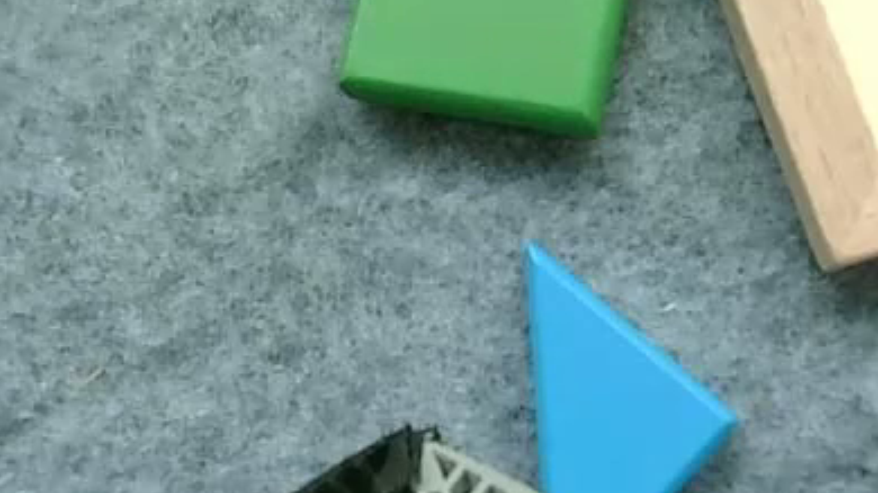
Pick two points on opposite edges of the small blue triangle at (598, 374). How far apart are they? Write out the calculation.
Physical size ≈ 1.9 cm
Opposite edges: (538, 445), (636, 330)
Size in pixels = √((636 - 538)² + (445 - 330)²) = 151 px
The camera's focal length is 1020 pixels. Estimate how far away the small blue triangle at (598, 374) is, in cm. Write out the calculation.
Depth = focal length · physical size / size in pixels = 1020 · 1.9 / 151 = 12.8 cm
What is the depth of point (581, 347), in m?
0.128
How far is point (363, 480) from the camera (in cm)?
11.5
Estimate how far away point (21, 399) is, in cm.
14.9
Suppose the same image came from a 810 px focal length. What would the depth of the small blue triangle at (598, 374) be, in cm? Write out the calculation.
Depth = focal length · physical size / size in pixels = 810 · 1.9 / 151 = 10.2 cm
